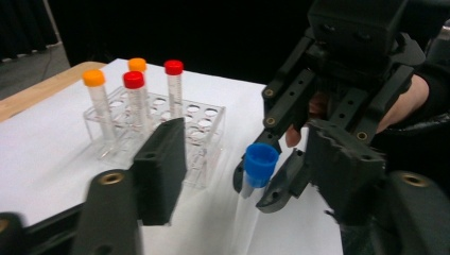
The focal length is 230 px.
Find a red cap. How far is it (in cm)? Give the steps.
Position in the image: (133, 77)
Endpoints: (123, 80), (143, 80)
Size in the image = 143 - 123 = 20 px
Physical size ~ 1.9 cm
Depth = focal length * physical size / size in the image = 230 * 1.9 / 20 = 21.9 cm
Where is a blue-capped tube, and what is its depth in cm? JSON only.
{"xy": [261, 153], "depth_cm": 11.9}
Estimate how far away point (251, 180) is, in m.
0.12
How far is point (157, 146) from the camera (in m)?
0.08
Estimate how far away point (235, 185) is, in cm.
13.8
